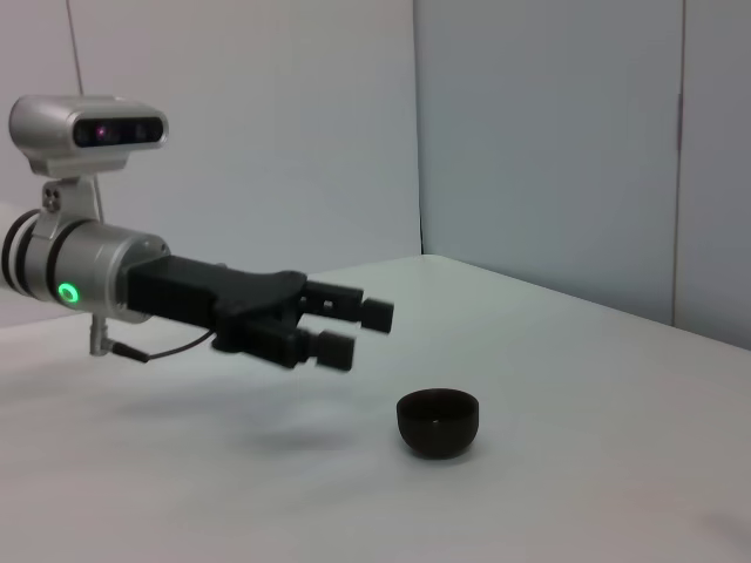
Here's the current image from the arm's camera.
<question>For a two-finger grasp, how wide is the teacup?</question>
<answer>0.048 m</answer>
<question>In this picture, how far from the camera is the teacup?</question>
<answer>0.454 m</answer>
